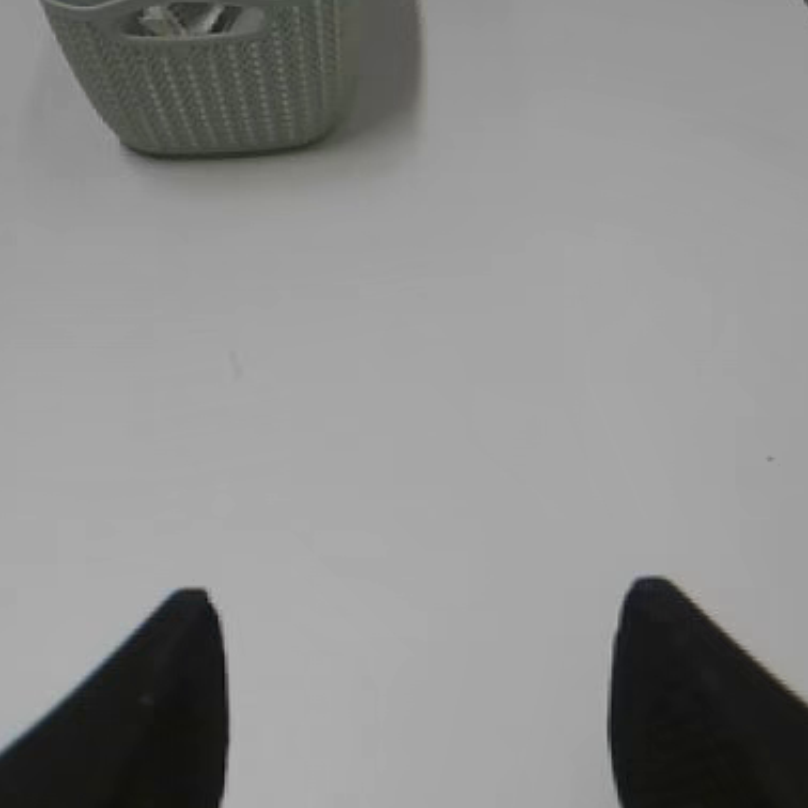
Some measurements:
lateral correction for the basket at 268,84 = left
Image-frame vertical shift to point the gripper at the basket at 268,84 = up
